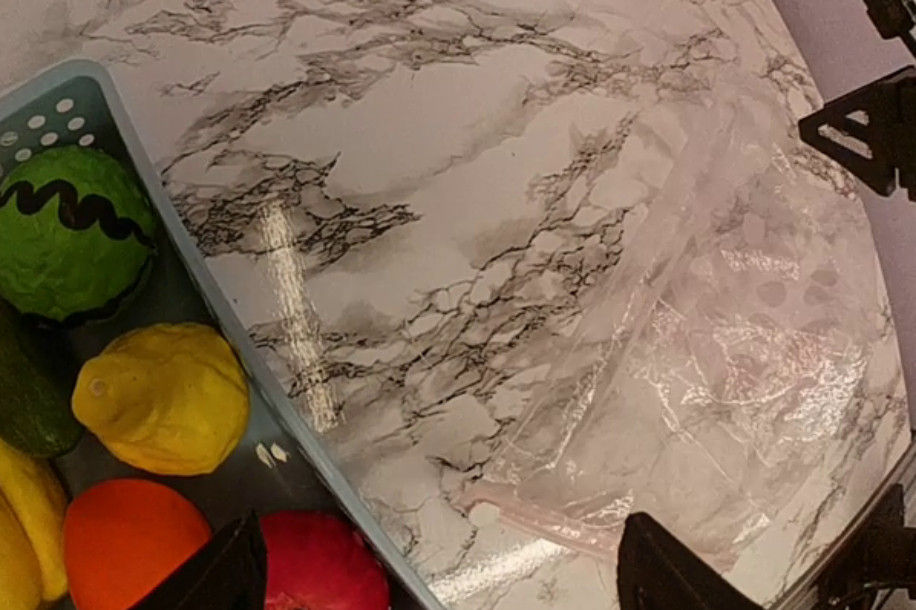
**Must the jaws be moved left so they line up with the basket at pixel 281,471?**
Yes.

**Forward gap along the gripper's pointing direction between gripper tips and the banana at pixel 25,478 in m?**
That'd be 0.054 meters.

**What advance is still needed to bring the fingertips level with the basket at pixel 281,471 in m?**
Around 0.113 meters to go.

**Should the hand be moved left or right to match up with the banana at pixel 25,478?**
Left, as far as I can tell.

